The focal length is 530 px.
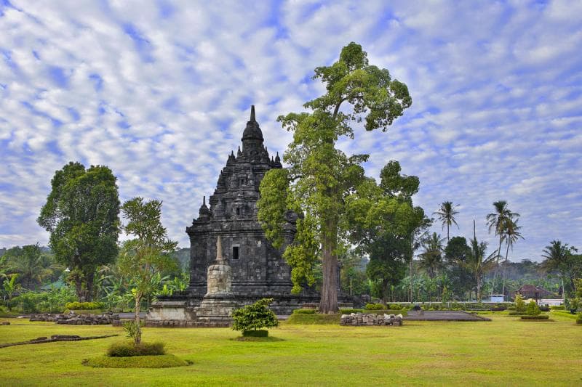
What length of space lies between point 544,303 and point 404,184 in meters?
57.5

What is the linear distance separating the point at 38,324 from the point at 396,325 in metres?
21.4

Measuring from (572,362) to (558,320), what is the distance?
2319 cm

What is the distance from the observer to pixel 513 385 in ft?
33.4

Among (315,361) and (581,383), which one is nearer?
(581,383)

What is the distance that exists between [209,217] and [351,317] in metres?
22.4

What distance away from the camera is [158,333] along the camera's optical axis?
24.0 m

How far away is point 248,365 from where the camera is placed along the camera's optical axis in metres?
12.9

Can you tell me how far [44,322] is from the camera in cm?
3491

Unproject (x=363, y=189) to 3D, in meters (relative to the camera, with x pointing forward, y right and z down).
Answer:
(31.98, 4.36, -0.22)

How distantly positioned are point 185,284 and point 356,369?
51.7 meters

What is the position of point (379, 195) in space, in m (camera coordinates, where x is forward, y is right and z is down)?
(32.09, 5.34, 0.13)

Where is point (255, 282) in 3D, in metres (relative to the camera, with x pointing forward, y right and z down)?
(43.50, -2.89, 7.32)

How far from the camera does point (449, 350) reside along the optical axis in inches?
647

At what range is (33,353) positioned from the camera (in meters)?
15.2

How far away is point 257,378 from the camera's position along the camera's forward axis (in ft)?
35.4

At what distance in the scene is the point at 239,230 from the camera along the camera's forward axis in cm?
4516

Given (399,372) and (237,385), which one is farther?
(399,372)

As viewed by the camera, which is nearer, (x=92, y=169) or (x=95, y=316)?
(x=95, y=316)

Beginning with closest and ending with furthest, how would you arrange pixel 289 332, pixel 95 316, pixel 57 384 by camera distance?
pixel 57 384
pixel 289 332
pixel 95 316

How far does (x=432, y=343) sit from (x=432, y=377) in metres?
8.08

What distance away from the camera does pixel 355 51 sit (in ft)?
112

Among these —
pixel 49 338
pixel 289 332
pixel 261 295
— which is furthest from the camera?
pixel 261 295
